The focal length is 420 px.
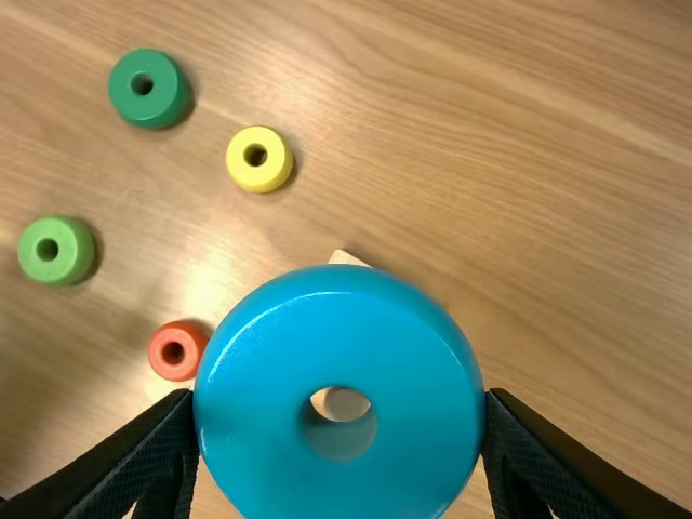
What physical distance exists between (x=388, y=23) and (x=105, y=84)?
226 mm

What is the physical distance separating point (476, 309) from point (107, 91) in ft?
1.086

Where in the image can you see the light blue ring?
(250, 378)

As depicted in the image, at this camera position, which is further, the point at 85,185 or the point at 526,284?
the point at 85,185

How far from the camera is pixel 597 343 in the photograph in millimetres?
303

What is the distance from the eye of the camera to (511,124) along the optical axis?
309 mm

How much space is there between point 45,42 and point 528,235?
40.5 cm

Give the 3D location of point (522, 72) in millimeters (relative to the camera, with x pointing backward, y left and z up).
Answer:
(-309, -136, 140)

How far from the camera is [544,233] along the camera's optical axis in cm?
30.7

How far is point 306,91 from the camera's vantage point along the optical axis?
1.045 feet

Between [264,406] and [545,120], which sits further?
[545,120]

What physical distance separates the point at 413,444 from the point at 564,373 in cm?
26.9

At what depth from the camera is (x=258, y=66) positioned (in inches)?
12.64

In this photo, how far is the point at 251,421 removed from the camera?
8.5 cm

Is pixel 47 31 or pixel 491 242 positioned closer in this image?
pixel 491 242

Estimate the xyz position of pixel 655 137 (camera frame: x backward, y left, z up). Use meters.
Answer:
(-0.303, -0.231, 0.090)

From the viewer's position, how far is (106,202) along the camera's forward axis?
12.83 inches

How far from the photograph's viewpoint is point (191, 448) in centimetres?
9.0
